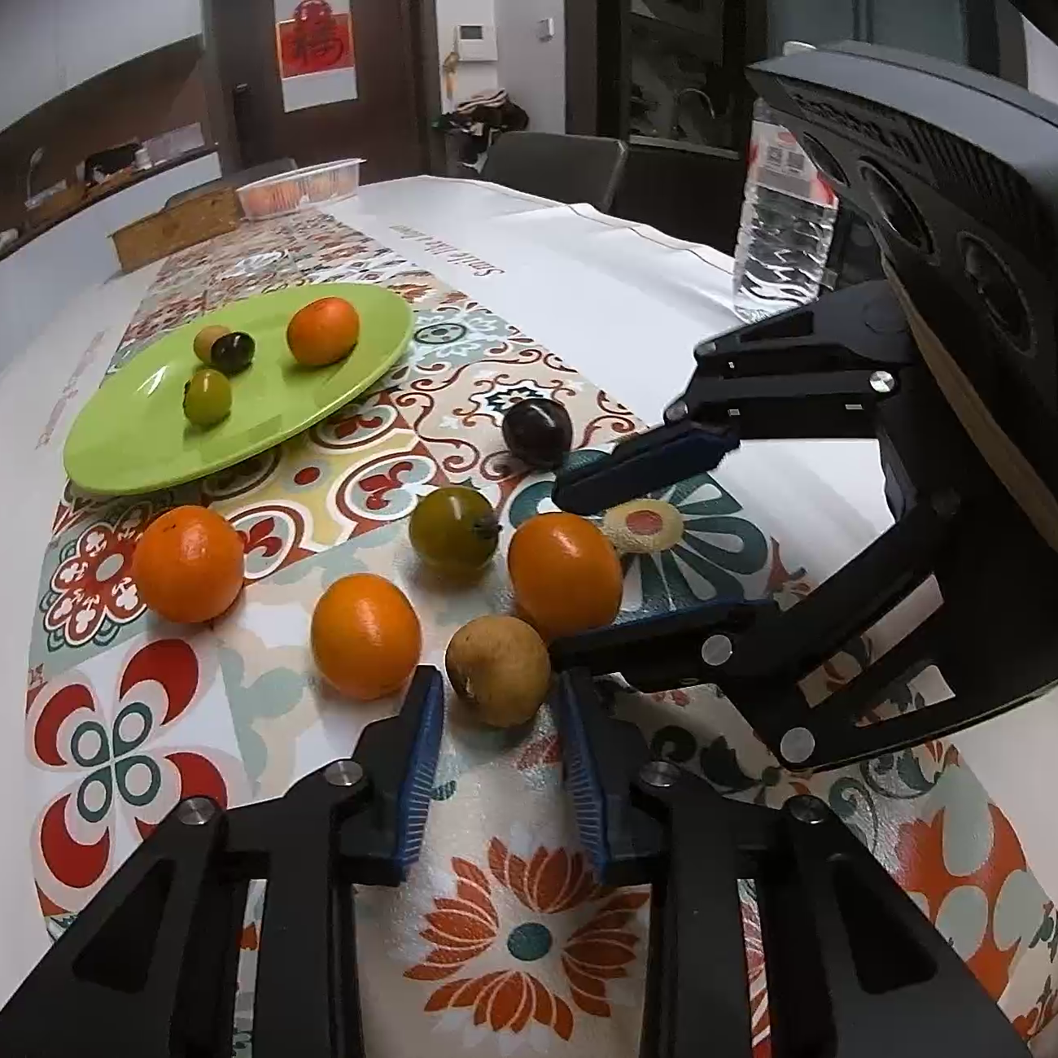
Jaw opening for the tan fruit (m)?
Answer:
0.024
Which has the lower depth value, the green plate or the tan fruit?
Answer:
tan fruit
